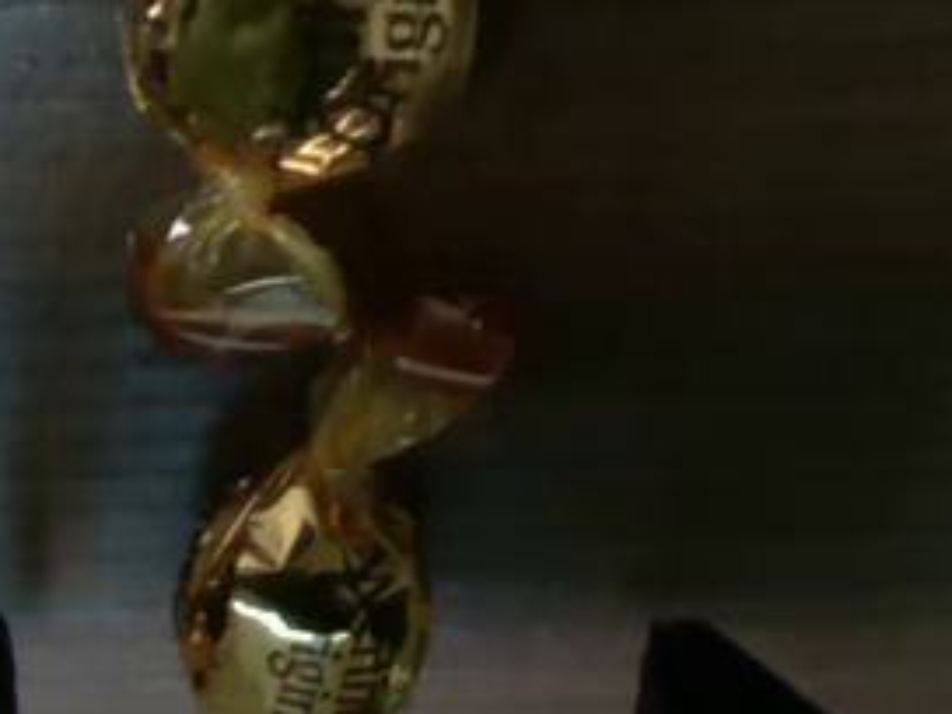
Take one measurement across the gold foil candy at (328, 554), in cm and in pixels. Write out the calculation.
Actual span ≈ 1.8 cm
Edge pixels: (212, 522), (424, 581)
Span in the image = √((424 - 212)² + (581 - 522)²) = 220 px
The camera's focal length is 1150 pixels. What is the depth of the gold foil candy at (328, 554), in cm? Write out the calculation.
Depth = focal length × actual span / span in the image = 1150 × 1.8 / 220 = 9.4 cm
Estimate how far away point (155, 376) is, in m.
0.095
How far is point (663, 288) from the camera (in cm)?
9.2
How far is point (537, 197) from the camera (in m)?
0.089
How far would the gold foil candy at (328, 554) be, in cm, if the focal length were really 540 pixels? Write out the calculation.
Depth = focal length × actual span / span in the image = 540 × 1.8 / 220 = 4.4 cm
